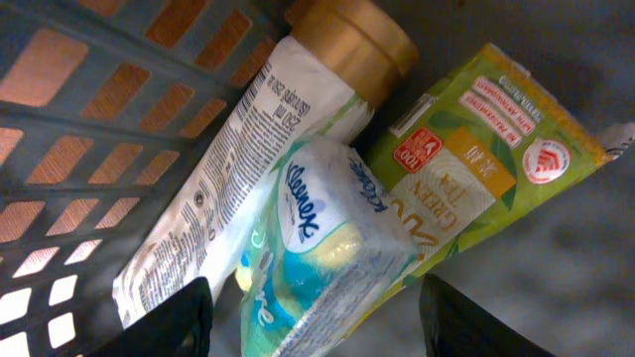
> how much do we shift the wrist sideways to center the fingers on the green packet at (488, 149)
a. left: 0.05 m
b. right: 0.05 m
b. right: 0.05 m
> Is the green packet still farther away than 0.01 m along the line the tool tip is pointing?
a. No
b. Yes
b. Yes
> Would the jaws have to travel up or down in the wrist-cam image to be aimed directly at the green packet?
a. down
b. up
b. up
